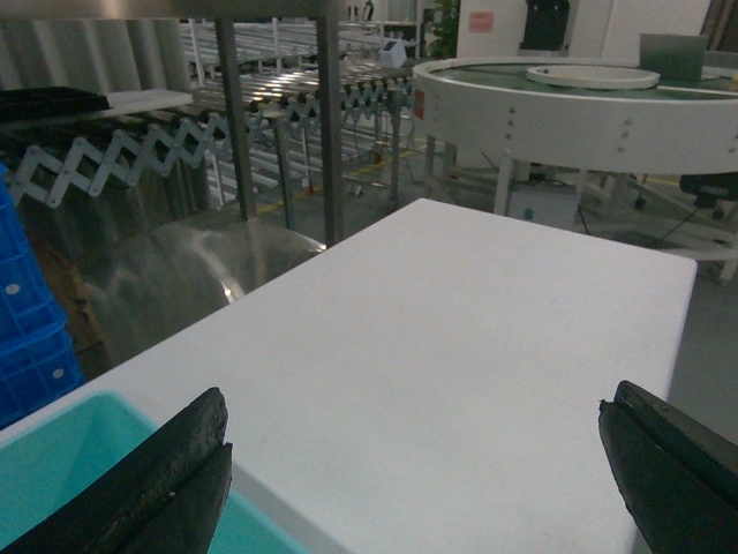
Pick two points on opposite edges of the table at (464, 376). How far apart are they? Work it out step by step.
Real size: about 60.9 cm
Edges: (103, 376), (672, 376)
Apparent size = 672 - 103 = 569 px
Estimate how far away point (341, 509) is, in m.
0.360
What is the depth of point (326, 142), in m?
1.171
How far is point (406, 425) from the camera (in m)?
0.437
